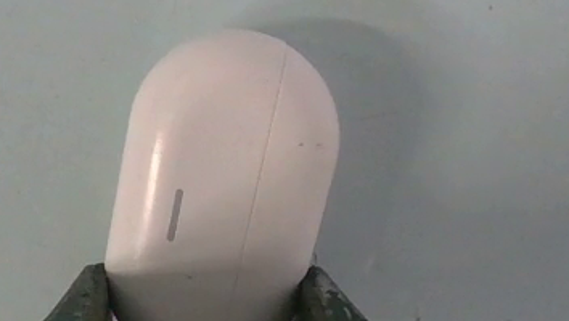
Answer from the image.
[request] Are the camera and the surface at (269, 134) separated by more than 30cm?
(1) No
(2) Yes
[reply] (1) No
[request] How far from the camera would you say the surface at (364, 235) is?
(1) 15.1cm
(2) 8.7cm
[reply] (1) 15.1cm
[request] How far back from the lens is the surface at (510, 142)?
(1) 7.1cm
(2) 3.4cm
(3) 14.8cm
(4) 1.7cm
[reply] (3) 14.8cm
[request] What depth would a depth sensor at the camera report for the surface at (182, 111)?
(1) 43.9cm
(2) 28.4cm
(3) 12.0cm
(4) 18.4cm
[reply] (3) 12.0cm
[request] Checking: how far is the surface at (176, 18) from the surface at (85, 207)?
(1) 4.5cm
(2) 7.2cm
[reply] (1) 4.5cm
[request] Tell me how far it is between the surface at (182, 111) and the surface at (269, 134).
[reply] 1.6cm
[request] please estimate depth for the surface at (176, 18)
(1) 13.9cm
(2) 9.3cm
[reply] (1) 13.9cm
